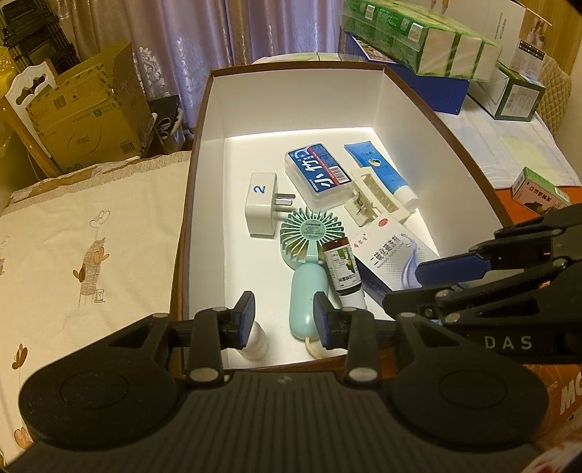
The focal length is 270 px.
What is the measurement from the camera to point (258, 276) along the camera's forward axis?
27.2 cm

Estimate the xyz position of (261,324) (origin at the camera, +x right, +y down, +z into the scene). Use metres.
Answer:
(-0.022, 0.088, 0.245)

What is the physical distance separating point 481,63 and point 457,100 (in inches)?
4.18

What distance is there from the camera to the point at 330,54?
598 mm

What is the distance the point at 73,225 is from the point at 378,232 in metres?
0.872

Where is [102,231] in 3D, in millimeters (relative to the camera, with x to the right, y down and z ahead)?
(-523, 1, 654)

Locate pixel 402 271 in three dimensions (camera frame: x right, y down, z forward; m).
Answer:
(0.106, 0.036, 0.225)

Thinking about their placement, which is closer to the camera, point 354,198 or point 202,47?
point 354,198

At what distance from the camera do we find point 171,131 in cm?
125.3

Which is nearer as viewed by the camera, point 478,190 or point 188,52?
point 478,190

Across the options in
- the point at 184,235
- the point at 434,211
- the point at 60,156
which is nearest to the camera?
the point at 184,235

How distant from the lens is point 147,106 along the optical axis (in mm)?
962

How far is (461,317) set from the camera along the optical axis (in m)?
0.093

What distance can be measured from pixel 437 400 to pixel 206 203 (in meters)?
0.223

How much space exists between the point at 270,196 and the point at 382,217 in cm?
11.5

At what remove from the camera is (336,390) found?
55mm

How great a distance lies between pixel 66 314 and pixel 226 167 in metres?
0.598

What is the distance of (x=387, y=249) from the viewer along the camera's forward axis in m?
0.239

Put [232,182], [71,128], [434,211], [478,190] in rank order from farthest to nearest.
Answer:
[71,128] → [232,182] → [434,211] → [478,190]

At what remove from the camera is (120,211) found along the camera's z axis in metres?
0.691

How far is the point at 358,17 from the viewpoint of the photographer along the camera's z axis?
16.25 inches

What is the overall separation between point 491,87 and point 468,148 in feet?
0.796

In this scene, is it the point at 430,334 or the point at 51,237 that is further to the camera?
the point at 51,237
